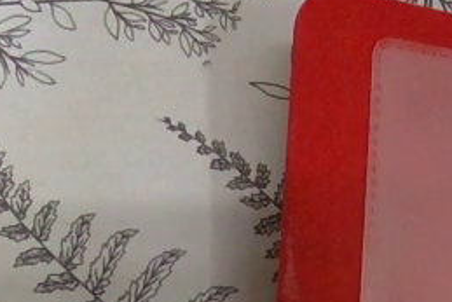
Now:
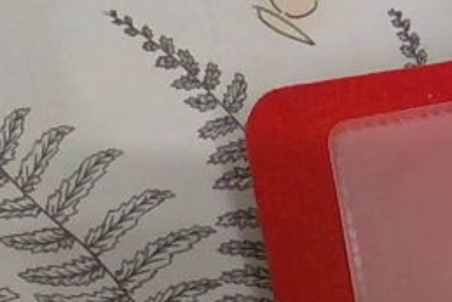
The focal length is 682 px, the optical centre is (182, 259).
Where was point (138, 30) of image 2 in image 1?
[192, 135]
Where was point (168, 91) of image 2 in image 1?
[224, 192]
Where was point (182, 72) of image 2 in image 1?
[235, 173]
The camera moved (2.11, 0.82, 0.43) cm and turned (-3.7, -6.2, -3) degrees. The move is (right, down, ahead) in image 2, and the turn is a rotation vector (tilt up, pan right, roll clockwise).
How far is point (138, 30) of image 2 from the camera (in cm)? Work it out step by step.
In image 1: (192, 135)
Lens distortion: small
With the camera's turn undone = (192, 135) rotated by (3.7, 6.2, 3) degrees = (275, 90)
Disparity in x = 275 - 138 = 137 px
Pixels from centre = 275 - 182 = 93 px
Depth = (focal length * move right - pixels from centre * move ahead) / disparity = (682 * 2.11 - 93 * 0.43) / 137 = (1439.02 - 39.99) / 137 = 1399.03 / 137 = 10.2 cm
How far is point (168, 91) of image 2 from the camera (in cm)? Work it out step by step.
In image 1: (224, 192)
Lens distortion: small
With the camera's turn undone = (224, 192) rotated by (3.7, 6.2, 3) degrees = (304, 150)
Disparity in x = 304 - 168 = 136 px
Pixels from centre = 304 - 182 = 122 px
Depth = (focal length * move right - pixels from centre * move ahead) / disparity = (682 * 2.11 - 122 * 0.43) / 136 = (1439.02 - 52.46) / 136 = 1386.56 / 136 = 10.2 cm
